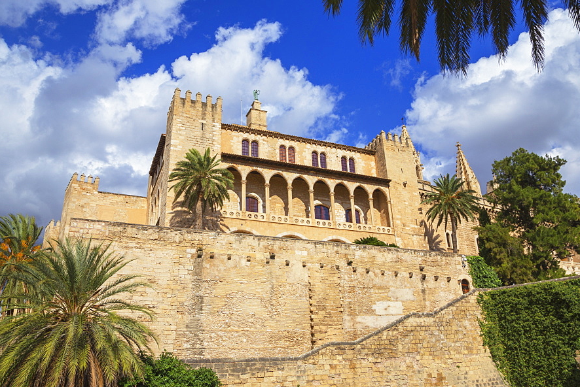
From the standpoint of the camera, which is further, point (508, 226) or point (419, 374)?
point (508, 226)

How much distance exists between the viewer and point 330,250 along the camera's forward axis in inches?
968

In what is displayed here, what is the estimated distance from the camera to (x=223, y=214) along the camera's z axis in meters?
31.7

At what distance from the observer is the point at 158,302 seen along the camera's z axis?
2022 cm

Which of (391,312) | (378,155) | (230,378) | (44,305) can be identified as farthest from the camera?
(378,155)

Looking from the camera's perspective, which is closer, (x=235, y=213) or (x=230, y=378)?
(x=230, y=378)

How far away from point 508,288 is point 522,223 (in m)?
15.4

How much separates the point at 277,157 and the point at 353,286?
15.0 m

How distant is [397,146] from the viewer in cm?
4037

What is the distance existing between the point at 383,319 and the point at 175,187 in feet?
47.2

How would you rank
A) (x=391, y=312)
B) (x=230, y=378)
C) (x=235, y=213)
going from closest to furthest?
(x=230, y=378) < (x=391, y=312) < (x=235, y=213)

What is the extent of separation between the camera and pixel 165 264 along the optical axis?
21068 mm

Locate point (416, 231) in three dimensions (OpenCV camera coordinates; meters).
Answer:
(10.13, 3.03, 37.83)

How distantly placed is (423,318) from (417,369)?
2.27m

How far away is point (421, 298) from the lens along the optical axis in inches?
1025

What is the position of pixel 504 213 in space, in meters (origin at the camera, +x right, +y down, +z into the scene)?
(16.88, 1.58, 36.86)

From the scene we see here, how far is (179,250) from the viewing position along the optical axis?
70.7 feet

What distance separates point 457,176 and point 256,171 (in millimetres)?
28433

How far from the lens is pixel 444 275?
89.8 ft

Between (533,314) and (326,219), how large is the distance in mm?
17885

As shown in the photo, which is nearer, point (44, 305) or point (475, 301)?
point (44, 305)

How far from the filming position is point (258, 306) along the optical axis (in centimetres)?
2170

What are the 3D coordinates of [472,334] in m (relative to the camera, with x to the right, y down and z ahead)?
(8.54, 6.58, 21.90)
